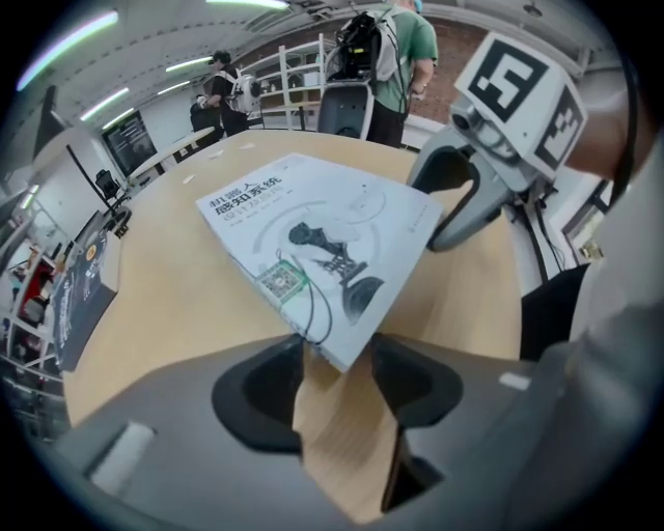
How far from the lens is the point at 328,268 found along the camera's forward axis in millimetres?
116

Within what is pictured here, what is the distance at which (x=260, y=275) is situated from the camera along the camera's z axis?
0.121 m

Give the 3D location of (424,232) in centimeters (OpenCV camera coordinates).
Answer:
(8.3, -2.3, 13.2)

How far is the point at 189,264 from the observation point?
0.479 ft

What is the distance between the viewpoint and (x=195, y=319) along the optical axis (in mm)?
112

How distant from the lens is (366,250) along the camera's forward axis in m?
0.124

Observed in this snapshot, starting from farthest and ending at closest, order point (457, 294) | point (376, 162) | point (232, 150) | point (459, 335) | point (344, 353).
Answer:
point (232, 150)
point (376, 162)
point (457, 294)
point (459, 335)
point (344, 353)

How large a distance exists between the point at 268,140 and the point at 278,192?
394 millimetres

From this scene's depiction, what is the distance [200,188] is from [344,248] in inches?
13.22

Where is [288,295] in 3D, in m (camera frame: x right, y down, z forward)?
(-0.035, 0.028, 0.117)

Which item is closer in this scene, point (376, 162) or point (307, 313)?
point (307, 313)

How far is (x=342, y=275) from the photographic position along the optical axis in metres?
0.112

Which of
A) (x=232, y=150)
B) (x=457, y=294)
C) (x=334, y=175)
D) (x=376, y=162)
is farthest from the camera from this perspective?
(x=232, y=150)

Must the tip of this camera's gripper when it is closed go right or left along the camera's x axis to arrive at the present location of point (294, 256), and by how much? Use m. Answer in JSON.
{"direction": "left", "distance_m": 0.040}

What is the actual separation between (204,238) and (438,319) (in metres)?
0.272

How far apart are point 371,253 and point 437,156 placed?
12.7cm

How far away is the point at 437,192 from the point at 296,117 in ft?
13.423

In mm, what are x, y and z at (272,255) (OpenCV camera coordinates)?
(-49, -2, 120)

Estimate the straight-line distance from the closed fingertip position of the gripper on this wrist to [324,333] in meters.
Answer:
0.025

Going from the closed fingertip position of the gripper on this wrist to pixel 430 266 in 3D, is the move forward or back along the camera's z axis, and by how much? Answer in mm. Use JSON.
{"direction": "forward", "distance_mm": 34}

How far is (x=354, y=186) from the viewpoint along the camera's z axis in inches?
6.84

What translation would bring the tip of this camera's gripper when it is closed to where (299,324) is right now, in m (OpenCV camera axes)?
(-0.030, -0.012, -0.016)

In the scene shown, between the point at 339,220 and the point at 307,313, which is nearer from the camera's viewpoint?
the point at 307,313

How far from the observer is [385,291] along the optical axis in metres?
0.104

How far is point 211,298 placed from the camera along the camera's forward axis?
12.5 cm

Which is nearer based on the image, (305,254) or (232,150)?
(305,254)

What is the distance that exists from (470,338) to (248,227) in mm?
231
